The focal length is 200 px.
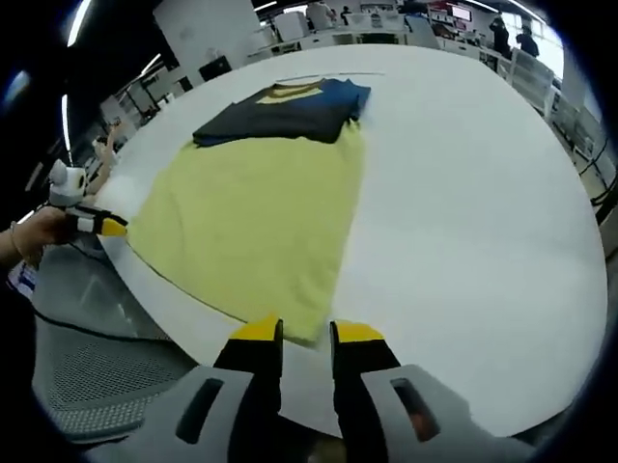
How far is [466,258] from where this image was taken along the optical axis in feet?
0.38

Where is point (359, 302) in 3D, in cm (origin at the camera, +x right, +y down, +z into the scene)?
(3.6, 4.8, 12.7)

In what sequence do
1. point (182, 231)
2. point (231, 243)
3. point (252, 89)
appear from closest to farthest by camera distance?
point (231, 243) < point (182, 231) < point (252, 89)

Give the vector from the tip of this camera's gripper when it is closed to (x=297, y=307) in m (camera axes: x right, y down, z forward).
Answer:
(-0.017, -0.002, 0.008)

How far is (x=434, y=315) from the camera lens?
107mm

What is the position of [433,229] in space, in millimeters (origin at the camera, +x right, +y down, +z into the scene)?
(99, -2, 138)

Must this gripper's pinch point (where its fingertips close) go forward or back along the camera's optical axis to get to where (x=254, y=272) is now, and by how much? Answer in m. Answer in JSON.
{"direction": "forward", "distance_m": 0.031}

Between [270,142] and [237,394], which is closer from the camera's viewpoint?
[237,394]

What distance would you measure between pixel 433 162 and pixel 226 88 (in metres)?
0.80

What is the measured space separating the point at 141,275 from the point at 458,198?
1.204 ft

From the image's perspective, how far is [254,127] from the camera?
0.940 feet

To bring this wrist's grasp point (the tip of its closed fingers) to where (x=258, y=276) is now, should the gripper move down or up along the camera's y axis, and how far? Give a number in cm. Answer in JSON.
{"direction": "up", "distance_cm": 2.0}

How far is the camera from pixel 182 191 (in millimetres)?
256

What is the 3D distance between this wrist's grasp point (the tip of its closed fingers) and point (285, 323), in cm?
2.7

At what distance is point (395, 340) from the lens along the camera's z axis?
107mm

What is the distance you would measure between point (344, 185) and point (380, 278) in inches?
3.55

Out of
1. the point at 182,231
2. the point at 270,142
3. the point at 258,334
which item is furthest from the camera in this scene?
the point at 270,142

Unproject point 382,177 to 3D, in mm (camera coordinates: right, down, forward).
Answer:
(71, -50, 177)

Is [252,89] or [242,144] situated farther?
[252,89]

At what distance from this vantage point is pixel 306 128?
0.24 m

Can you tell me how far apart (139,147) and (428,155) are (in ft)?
3.44

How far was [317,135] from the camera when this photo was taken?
0.23 meters

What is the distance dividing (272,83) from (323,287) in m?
0.55

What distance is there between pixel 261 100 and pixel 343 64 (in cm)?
28.7

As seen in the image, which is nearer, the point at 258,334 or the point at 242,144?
the point at 258,334

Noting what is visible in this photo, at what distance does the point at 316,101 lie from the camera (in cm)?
28.8

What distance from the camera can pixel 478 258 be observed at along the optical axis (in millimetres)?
114
